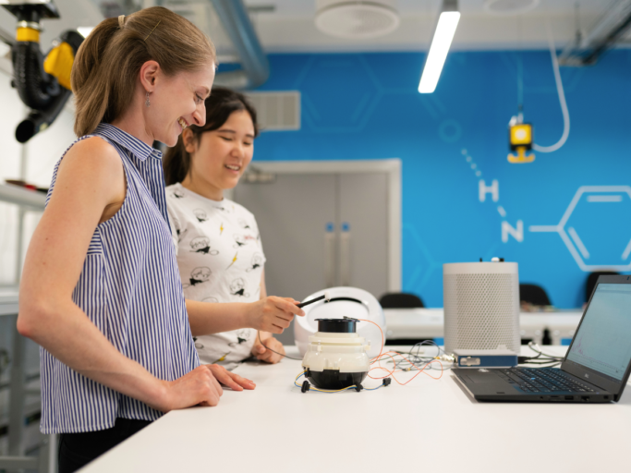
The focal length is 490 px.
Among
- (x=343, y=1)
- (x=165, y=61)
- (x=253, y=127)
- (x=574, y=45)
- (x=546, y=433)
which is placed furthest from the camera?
(x=574, y=45)

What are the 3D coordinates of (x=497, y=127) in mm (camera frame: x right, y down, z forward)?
(1753, -1054, 4659)

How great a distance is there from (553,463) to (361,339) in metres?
0.46

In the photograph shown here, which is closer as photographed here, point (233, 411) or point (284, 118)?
point (233, 411)

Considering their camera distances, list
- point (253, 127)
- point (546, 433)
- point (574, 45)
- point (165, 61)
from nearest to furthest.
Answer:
1. point (546, 433)
2. point (165, 61)
3. point (253, 127)
4. point (574, 45)

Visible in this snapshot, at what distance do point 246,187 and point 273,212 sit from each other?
1.19ft

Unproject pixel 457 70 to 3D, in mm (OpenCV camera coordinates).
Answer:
(1388, -1617, 4727)

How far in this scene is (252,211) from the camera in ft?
15.3

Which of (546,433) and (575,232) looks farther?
(575,232)

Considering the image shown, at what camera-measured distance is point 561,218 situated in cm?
459

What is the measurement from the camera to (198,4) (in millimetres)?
3171

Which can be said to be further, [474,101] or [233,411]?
[474,101]

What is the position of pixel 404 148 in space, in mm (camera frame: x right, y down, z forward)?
(858, -853, 4698)

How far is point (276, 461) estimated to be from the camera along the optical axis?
0.62m

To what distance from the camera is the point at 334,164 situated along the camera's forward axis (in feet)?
15.4

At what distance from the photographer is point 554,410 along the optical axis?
0.85m

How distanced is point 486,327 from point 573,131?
4.09 m

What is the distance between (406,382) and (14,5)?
1.82 meters

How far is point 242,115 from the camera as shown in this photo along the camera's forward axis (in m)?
1.53

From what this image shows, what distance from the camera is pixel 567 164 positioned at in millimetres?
4623

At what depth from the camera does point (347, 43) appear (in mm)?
4700

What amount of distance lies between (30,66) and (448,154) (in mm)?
3704

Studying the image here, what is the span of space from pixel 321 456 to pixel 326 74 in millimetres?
4604
